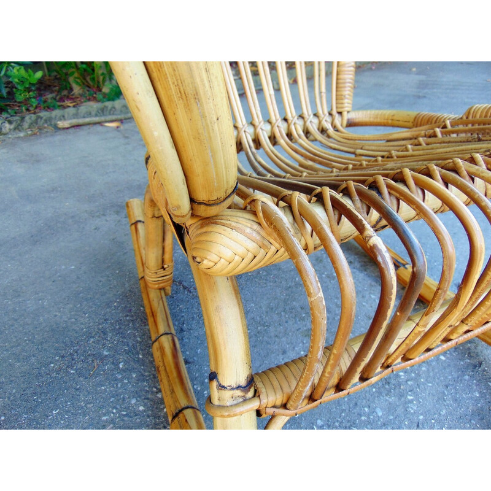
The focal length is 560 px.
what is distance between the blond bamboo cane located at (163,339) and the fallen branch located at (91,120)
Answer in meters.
1.42 meters
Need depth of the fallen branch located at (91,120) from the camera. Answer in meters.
2.25 meters
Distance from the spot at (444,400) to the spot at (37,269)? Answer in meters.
0.96 meters
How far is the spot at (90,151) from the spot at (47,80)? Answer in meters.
0.65 meters
